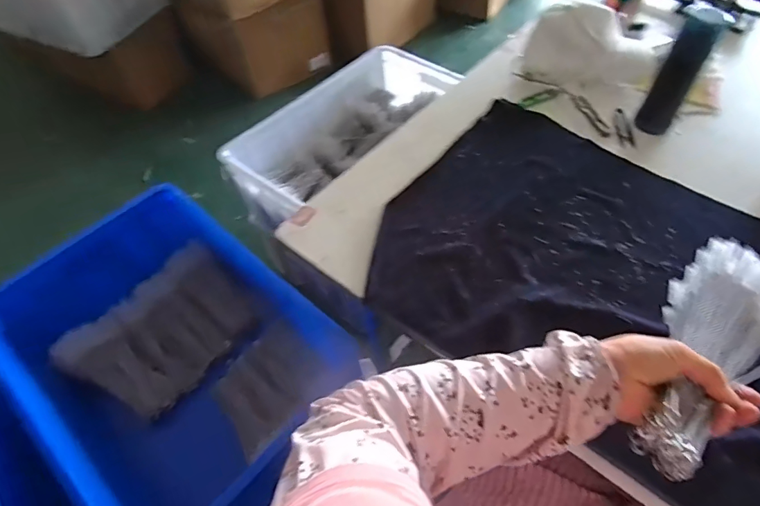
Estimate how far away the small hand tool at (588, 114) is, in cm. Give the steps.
Edge pixels: (571, 93), (609, 137)
Real size across the view ≈ 10.8 cm
Size in pixels = √((609 − 571)² + (137 − 93)²) = 58 px
Focal length ≈ 440 px
Distance from the camera = focal length × real size ÷ size in pixels = 440 × 10.8 ÷ 58 = 81.9 cm
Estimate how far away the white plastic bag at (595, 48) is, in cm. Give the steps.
Edge pixels: (532, 30), (657, 71)
Real size across the view ≈ 25.7 cm
Size in pixels = √((657 − 532)² + (71 − 30)²) = 132 px
Distance from the camera = focal length × real size ÷ size in pixels = 440 × 25.7 ÷ 132 = 85.7 cm
